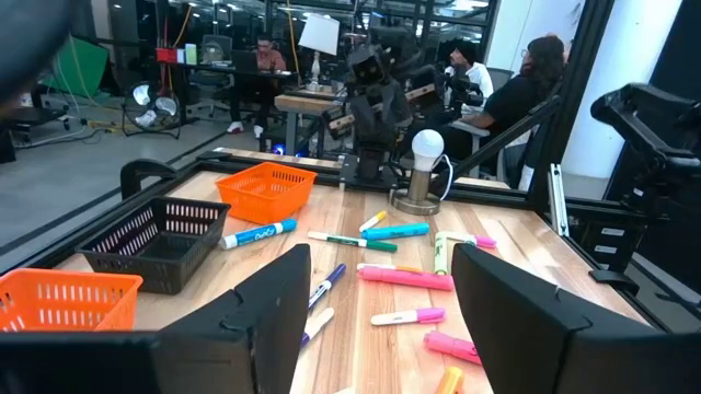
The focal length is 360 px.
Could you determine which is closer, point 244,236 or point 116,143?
point 244,236

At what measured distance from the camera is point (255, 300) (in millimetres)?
69

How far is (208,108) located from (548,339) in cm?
520.1

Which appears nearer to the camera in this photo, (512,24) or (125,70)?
(512,24)

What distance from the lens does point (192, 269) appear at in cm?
41.1

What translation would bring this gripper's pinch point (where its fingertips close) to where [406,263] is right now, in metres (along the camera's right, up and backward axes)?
(0.067, -0.070, -0.396)

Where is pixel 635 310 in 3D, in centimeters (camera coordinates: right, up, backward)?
(36.7, -14.2, -45.5)

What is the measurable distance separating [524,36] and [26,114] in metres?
4.776

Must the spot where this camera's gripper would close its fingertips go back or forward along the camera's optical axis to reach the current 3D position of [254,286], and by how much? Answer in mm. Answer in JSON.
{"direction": "back", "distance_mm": 34}

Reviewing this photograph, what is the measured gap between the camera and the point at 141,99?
3568 mm

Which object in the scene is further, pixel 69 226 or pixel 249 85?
pixel 249 85

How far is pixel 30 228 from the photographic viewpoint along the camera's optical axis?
204.6 centimetres

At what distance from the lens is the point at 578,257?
578 millimetres

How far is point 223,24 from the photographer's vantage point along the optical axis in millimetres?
3910

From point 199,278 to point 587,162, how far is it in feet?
11.743

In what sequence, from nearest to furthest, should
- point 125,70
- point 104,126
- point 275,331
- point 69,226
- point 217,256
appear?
point 275,331, point 217,256, point 69,226, point 104,126, point 125,70

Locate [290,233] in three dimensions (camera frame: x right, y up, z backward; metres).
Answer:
(-0.096, -0.051, -0.551)

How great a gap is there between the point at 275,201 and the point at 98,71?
398.2cm

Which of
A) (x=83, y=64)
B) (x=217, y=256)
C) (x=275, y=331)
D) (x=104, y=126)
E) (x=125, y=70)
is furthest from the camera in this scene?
(x=125, y=70)

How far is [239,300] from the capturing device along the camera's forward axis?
0.069m

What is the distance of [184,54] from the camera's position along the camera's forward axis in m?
3.500

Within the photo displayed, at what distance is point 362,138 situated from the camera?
72.2 centimetres

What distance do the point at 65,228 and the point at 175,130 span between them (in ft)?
6.607

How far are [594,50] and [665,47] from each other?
2.680m

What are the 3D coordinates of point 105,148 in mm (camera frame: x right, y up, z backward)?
(-2419, 513, -3440)

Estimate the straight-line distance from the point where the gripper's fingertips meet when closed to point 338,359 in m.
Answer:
0.259

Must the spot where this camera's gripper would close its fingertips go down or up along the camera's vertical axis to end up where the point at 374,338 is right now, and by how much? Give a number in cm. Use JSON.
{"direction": "down", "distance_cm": 12.3}
